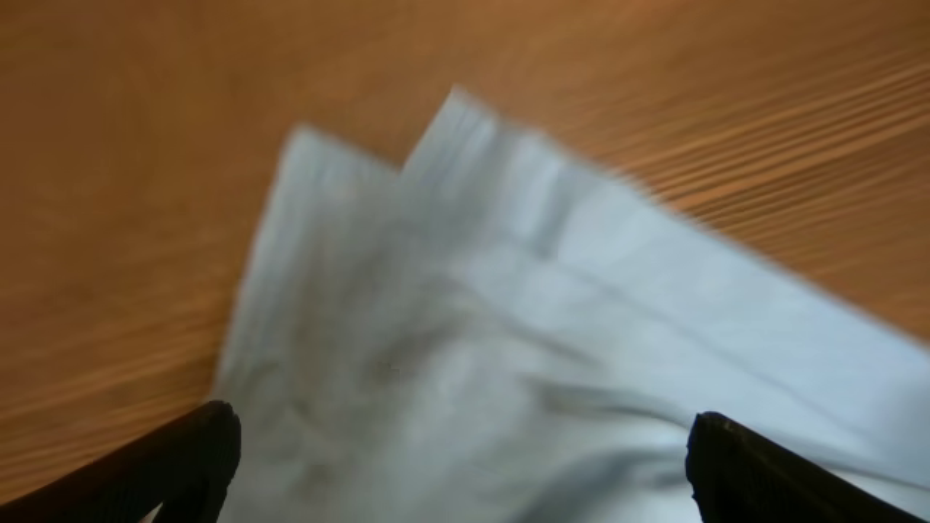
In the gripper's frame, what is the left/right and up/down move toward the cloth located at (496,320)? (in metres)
0.012m to the right, 0.032m down
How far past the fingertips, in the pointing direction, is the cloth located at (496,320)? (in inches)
About 3.5in
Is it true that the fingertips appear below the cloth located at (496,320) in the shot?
Yes
